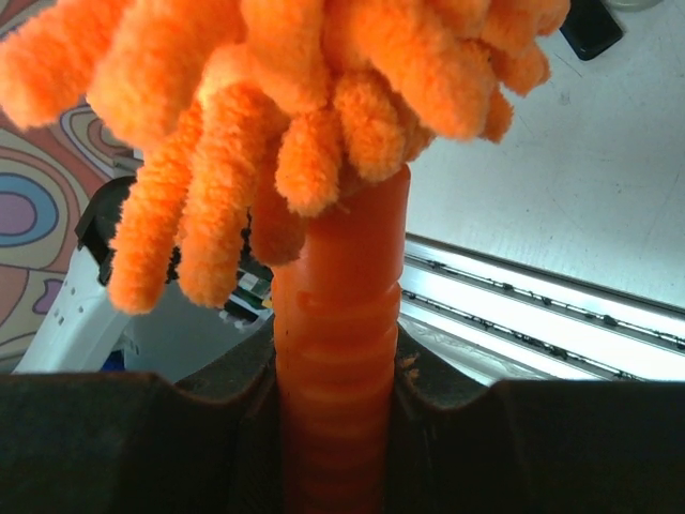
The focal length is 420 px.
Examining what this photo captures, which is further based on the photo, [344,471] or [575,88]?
[575,88]

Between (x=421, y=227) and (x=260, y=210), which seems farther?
(x=421, y=227)

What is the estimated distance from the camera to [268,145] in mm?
63

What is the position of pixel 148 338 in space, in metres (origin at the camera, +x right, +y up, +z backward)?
(-0.290, -0.116, -0.634)

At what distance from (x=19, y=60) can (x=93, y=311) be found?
0.349 meters

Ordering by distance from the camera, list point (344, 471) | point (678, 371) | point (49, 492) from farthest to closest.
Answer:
point (678, 371) → point (344, 471) → point (49, 492)

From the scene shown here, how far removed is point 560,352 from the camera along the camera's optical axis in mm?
269

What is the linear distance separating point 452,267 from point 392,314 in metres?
0.236

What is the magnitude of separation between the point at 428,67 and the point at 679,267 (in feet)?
0.788

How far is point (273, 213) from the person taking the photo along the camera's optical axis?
0.212ft

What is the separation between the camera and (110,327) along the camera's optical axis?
0.377 m

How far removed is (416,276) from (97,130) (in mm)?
535

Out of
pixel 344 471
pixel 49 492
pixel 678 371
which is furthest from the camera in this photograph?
pixel 678 371

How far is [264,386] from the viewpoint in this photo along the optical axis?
0.260 feet

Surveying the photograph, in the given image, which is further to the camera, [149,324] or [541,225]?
[149,324]

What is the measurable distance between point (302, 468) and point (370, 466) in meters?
0.014

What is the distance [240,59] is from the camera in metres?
0.057

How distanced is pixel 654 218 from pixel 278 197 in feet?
0.791

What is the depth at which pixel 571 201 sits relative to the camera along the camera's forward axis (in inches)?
9.88

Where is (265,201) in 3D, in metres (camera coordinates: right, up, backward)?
(-0.011, 0.009, -0.065)

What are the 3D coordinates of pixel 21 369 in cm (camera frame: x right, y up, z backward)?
(-29.1, -9.9, -38.3)

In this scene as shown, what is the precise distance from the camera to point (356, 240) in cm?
7.2

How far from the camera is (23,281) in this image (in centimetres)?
58.5
